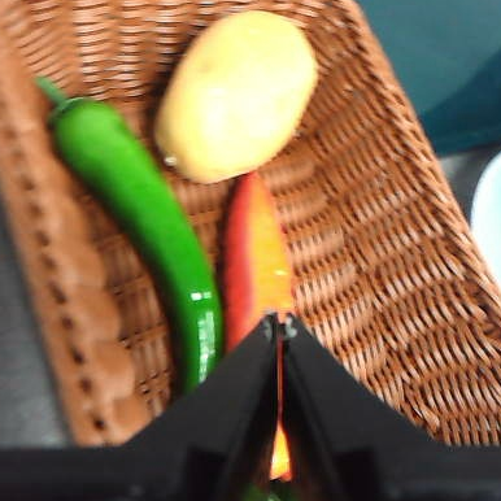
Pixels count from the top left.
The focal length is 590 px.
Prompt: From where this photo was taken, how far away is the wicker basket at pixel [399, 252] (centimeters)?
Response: 30.1 cm.

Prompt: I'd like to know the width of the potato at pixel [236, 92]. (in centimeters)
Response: 6.2 cm.

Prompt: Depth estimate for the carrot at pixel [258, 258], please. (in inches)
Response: 10.3 in.

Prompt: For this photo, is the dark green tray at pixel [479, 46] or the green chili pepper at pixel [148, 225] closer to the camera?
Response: The green chili pepper.

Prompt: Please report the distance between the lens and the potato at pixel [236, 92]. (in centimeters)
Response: 25.3 cm.

